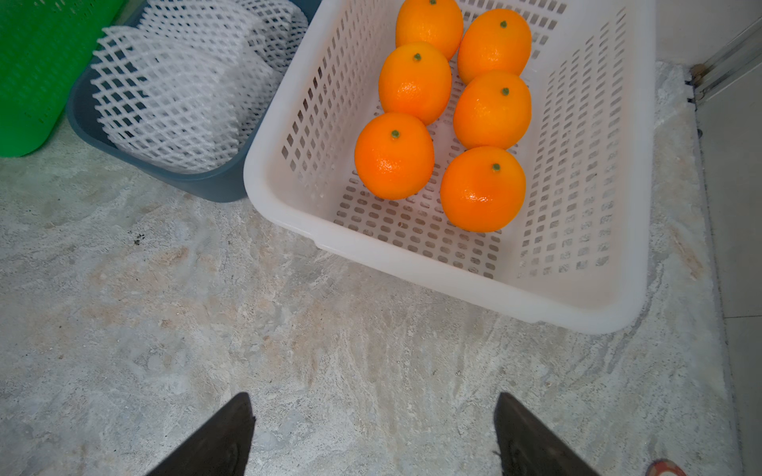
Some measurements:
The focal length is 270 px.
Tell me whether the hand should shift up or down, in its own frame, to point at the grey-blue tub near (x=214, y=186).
up
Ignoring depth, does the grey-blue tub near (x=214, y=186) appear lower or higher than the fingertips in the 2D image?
higher
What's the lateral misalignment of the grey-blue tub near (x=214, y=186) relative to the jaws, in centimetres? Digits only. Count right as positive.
-13.8
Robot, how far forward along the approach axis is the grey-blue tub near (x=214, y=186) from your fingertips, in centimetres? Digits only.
17.2
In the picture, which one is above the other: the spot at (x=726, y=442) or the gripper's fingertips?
the gripper's fingertips
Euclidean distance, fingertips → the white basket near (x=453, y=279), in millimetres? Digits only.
94
